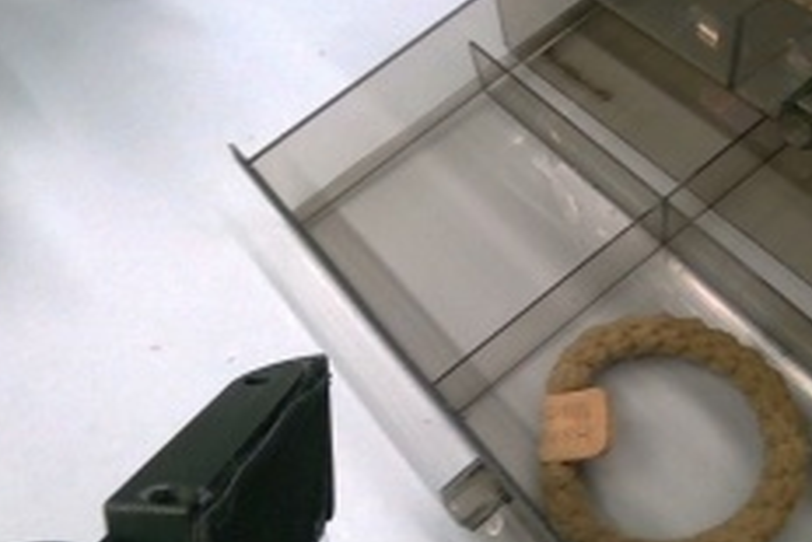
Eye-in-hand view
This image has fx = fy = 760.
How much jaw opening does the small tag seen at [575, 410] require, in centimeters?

Roughly 1.3 centimeters

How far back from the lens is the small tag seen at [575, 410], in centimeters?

Roughly 15.6 centimeters

